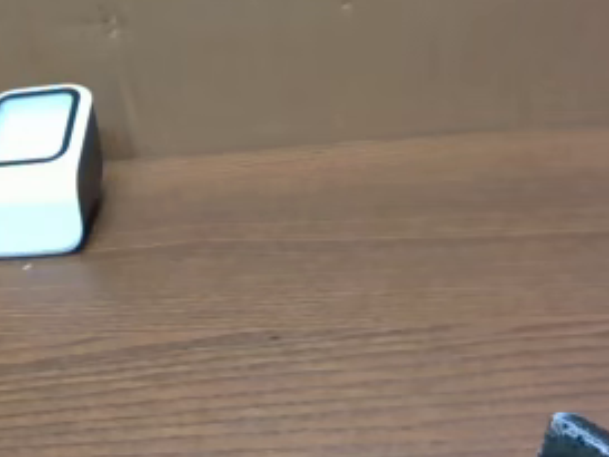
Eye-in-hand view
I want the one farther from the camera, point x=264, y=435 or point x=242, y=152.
point x=242, y=152

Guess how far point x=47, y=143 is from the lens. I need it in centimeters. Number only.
49.6

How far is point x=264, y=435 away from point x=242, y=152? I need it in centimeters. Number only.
33.0

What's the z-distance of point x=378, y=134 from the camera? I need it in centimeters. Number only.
62.8

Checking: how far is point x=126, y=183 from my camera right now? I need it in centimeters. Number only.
59.2

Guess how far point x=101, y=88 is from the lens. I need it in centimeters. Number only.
60.5

